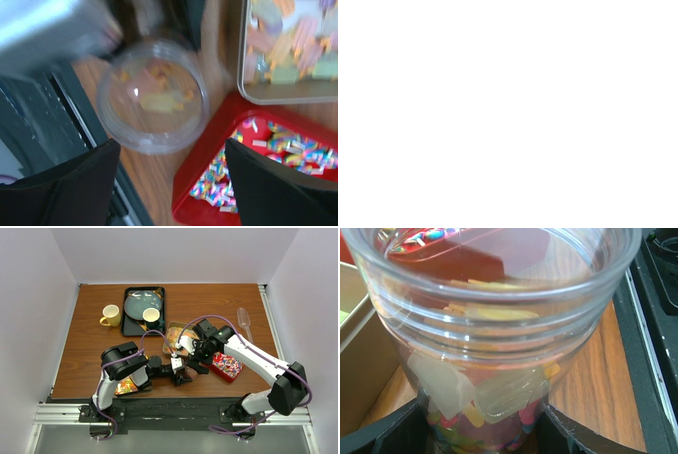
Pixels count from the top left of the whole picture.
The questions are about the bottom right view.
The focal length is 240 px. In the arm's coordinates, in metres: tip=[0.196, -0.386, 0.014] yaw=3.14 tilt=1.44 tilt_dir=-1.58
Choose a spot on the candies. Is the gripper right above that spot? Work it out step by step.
Candies: pixel (473, 417)
Spot straight below the gripper: (481, 408)
Offset right in the image ≈ -0.003 m
Offset up in the image ≈ -0.031 m
Image right, in the arm's axes = (cos(yaw), sin(yaw)) = (cos(3.14), sin(3.14)) = (-1.000, 0.002)
Image up, in the arm's axes = (-sin(yaw), cos(yaw)) = (-0.002, -1.000)
Move = offset right × image right + offset up × image up = -0.003 × (-1.000, 0.002) + (-0.031) × (-0.002, -1.000) = (0.003, 0.031) m
Target = tip + move = (0.196, -0.386) + (0.003, 0.031) = (0.199, -0.355) m
Distance to move = √(0.003² + 0.031²) = 0.031 m
Lined up (within 0.02 m)? 0.031 ≥ 0.02, so no
